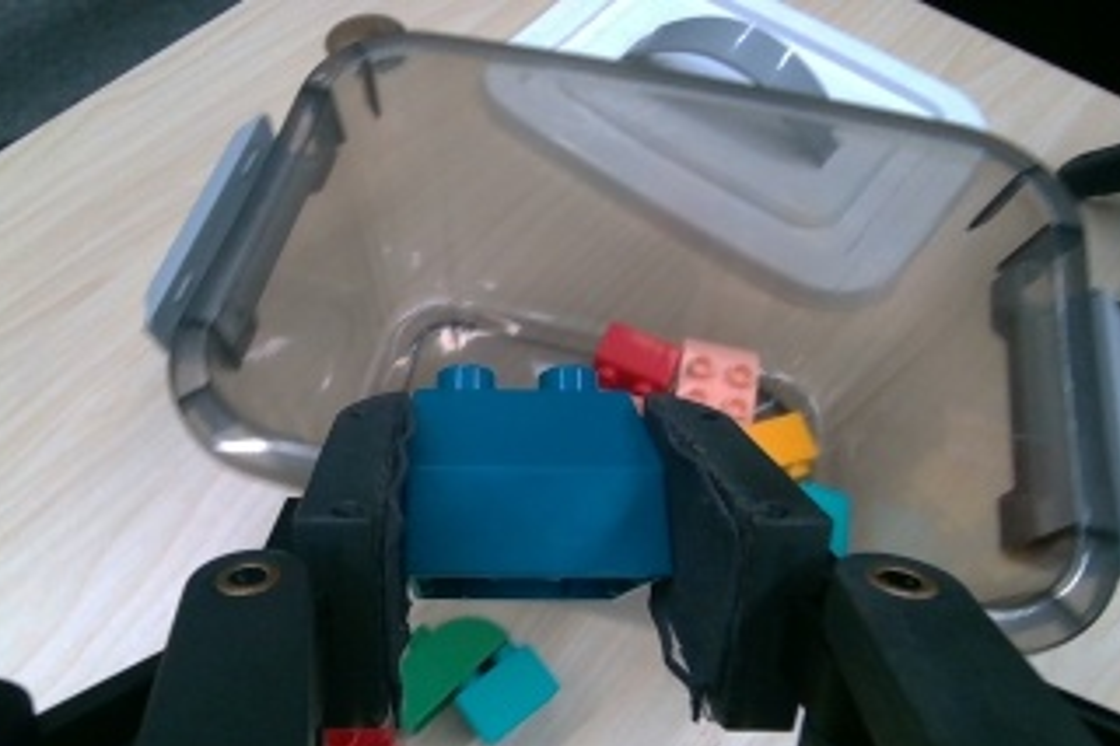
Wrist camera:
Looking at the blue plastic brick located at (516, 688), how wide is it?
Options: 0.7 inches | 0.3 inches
0.7 inches
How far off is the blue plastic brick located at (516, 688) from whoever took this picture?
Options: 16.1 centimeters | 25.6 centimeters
25.6 centimeters
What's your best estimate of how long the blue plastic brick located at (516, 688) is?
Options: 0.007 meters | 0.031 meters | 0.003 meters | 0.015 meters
0.031 meters
